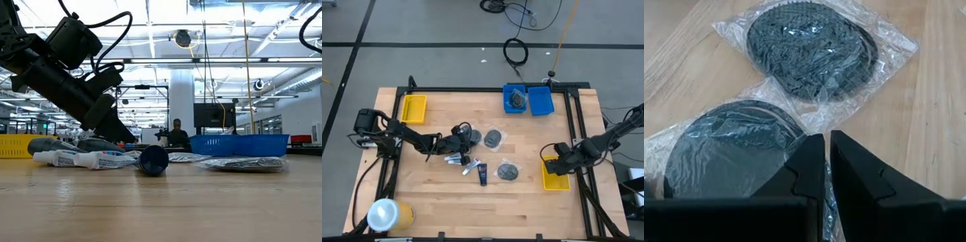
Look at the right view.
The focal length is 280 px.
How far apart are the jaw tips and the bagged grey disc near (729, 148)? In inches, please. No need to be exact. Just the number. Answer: 2
